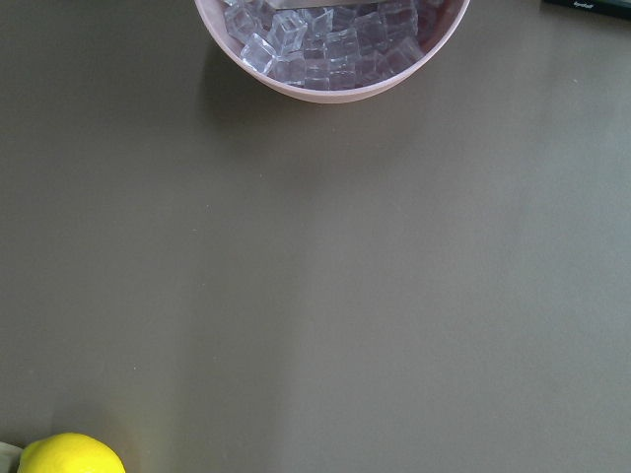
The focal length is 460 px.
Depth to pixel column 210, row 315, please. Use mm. The depth is 404 millimeters.
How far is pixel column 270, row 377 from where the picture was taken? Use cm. The depth is 39.9 centimeters.
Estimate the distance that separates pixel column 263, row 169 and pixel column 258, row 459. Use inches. Estimated: 10.0 inches.
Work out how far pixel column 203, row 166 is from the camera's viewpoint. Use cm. Around 41.1 centimeters.
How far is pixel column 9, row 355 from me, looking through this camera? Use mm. 409 millimeters, roughly.
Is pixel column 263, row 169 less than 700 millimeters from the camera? yes
